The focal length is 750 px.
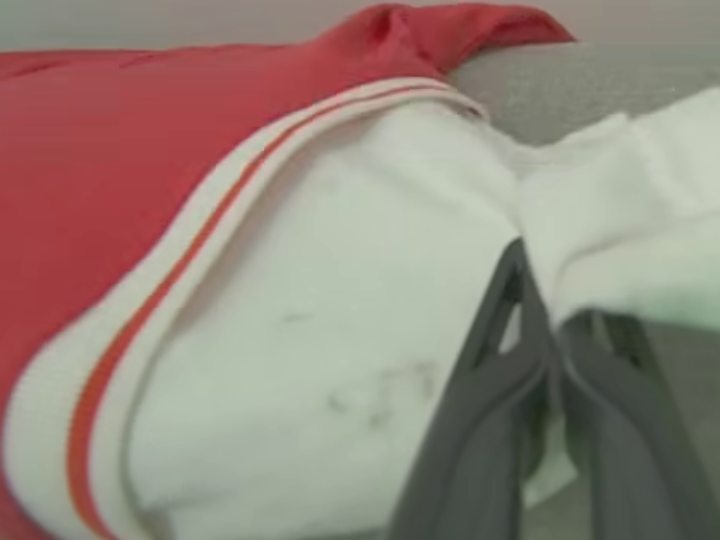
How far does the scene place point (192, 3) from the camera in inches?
17.78

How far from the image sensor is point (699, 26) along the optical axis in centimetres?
37.3

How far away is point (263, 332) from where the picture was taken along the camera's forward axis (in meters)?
0.134

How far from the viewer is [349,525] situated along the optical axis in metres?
0.130

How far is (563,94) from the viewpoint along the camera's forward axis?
19.4cm

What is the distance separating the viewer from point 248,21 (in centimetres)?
45.3

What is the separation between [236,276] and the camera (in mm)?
140
